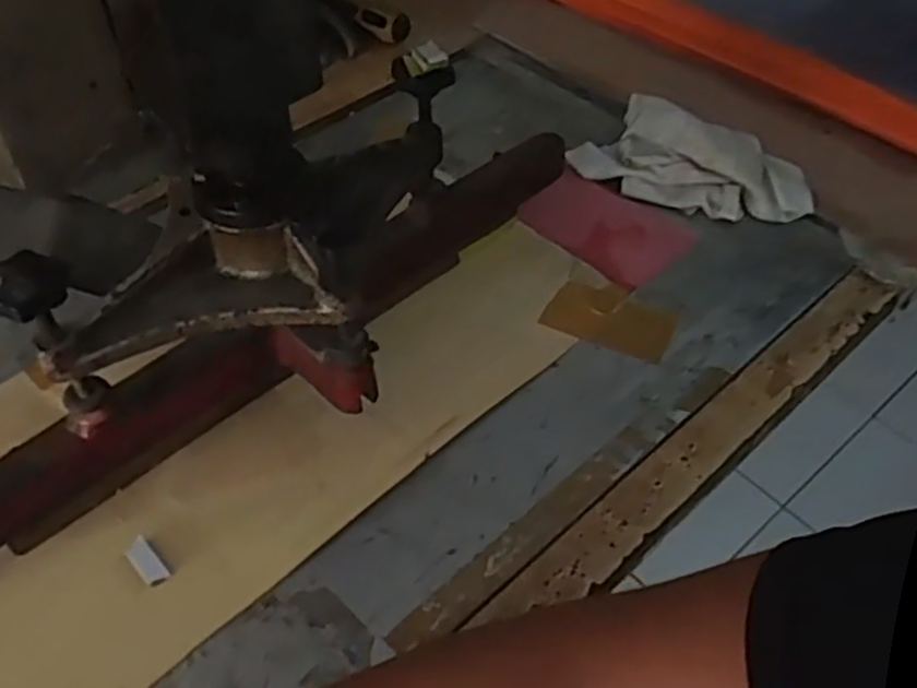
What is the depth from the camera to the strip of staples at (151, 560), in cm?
45.2
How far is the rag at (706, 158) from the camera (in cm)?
66.0
